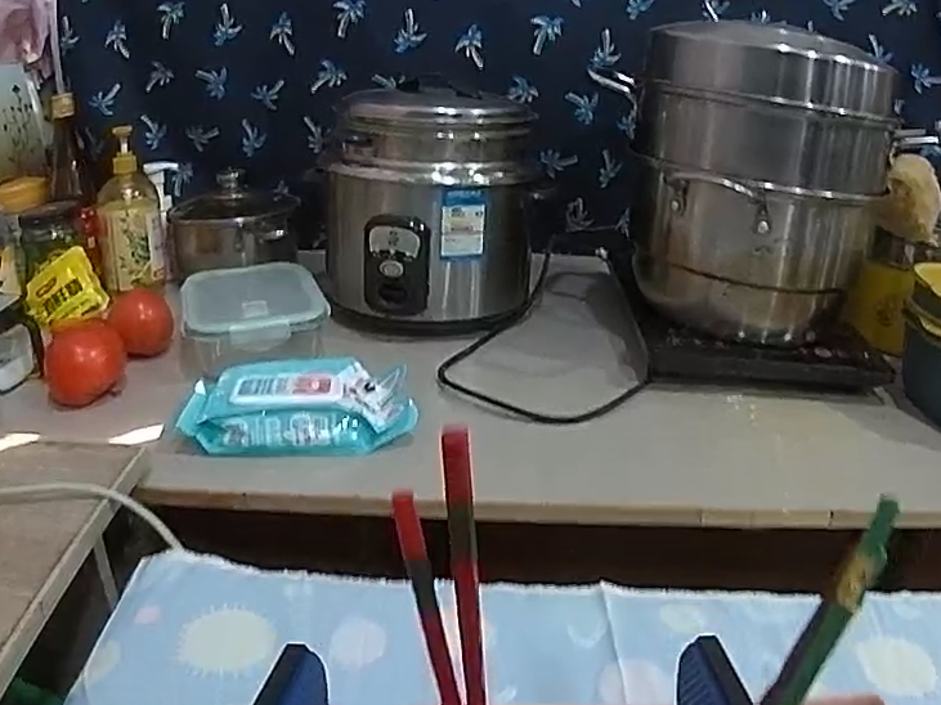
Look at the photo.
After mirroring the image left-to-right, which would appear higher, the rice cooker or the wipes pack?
The rice cooker.
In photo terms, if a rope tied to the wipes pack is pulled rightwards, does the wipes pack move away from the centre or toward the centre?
Toward the centre.
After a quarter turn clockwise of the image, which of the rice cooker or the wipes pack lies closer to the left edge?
The wipes pack.
